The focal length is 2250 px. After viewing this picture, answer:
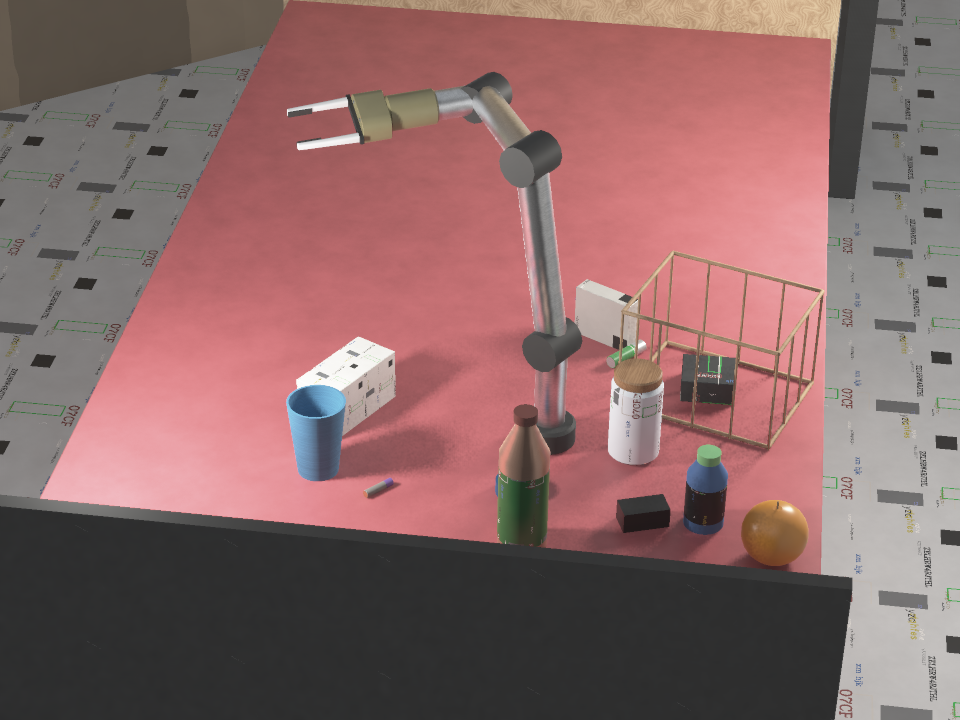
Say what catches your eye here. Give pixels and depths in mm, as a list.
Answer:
- battery (626, 353): 3180 mm
- block (643, 513): 2852 mm

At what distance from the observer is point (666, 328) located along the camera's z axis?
3213mm

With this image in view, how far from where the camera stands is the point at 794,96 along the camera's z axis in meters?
3.888

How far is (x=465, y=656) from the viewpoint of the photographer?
246.8cm

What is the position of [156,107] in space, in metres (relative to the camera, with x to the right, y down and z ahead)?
(-0.756, -0.590, 5.247)

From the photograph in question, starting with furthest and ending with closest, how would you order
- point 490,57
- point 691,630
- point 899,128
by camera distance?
point 899,128
point 490,57
point 691,630

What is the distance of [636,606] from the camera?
7.862 ft

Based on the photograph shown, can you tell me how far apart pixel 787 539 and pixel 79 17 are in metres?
2.957

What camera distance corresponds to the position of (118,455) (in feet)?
9.797

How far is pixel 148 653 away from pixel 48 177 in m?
2.604

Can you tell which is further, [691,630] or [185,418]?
[185,418]

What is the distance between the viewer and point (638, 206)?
3.561 m

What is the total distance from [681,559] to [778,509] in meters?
0.139

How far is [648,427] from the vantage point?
9.666 feet

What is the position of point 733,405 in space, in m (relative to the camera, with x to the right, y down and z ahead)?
(0.339, 0.061, 3.006)

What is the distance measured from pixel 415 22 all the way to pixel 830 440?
1.088 metres

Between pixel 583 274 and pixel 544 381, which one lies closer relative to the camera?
pixel 544 381

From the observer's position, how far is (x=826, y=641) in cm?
238.7
